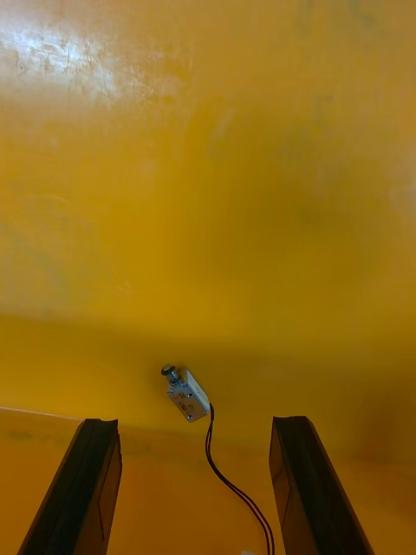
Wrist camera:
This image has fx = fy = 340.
**Question:** Depth to the surface at (224, 146), please.
**Answer:** 118 mm.

**Question:** Depth to the surface at (266, 186), please.
**Answer:** 124 mm.

**Question:** Depth to the surface at (289, 70), please.
**Answer:** 110 mm.

**Question:** Depth to the surface at (103, 62), please.
**Answer:** 107 mm.

